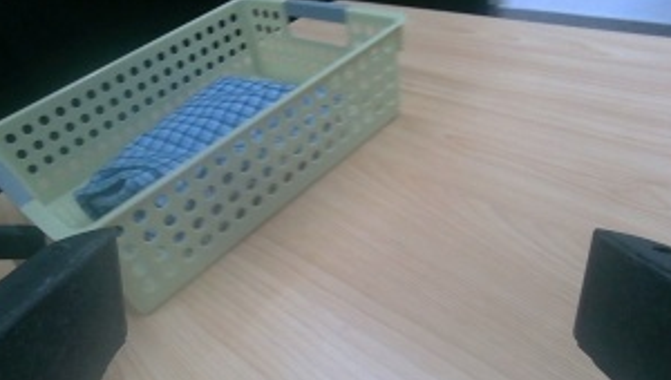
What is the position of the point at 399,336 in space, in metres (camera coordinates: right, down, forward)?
(0.034, 0.079, 0.258)

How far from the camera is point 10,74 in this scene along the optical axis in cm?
99.9

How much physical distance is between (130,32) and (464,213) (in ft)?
3.56

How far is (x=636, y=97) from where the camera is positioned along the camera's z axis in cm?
38.8

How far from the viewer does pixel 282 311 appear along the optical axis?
0.28 m

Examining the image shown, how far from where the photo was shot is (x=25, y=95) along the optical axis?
103.2 centimetres

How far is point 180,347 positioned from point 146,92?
0.27 m

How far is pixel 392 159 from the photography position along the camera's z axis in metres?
0.38

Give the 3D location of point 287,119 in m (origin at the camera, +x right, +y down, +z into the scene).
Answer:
(-0.032, -0.046, 0.323)

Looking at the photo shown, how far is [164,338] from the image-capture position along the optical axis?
0.928 feet

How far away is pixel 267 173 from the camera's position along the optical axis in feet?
1.08

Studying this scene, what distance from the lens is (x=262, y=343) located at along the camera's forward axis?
0.882 feet

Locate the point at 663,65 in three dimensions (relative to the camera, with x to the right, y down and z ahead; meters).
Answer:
(0.264, -0.099, 0.415)

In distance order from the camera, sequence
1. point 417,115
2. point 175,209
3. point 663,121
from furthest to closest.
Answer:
point 417,115
point 663,121
point 175,209

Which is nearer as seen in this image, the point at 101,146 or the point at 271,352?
the point at 271,352

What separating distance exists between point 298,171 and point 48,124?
222 mm

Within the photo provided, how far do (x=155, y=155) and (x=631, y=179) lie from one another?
32.8cm

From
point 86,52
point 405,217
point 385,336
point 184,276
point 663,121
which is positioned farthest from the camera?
point 86,52

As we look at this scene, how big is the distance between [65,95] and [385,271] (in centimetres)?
30.5

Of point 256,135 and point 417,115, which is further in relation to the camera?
point 417,115

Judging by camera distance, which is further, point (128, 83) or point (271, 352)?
point (128, 83)

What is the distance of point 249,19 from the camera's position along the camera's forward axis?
50.3 centimetres

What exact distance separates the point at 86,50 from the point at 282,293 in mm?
1041
